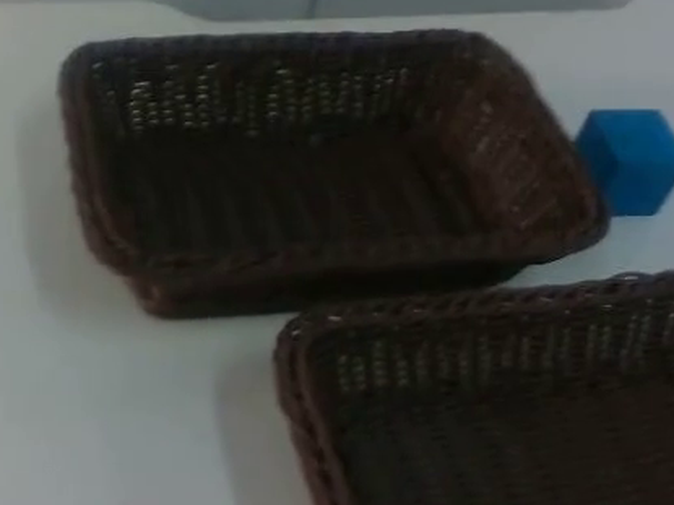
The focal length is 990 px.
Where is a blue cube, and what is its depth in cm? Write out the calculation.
Pixel: (635, 156)
Endpoints: (609, 111), (660, 208)
Size in pixels = √((660 - 609)² + (208 - 111)²) = 110 px
Physical size ≈ 7.2 cm
Depth = focal length · physical size / size in pixels = 990 · 7.2 / 110 = 64.8 cm
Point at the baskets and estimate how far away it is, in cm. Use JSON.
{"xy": [299, 177], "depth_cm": 62.4}
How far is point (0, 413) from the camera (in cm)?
50.8
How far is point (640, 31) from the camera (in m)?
0.808
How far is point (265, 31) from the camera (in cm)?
75.1
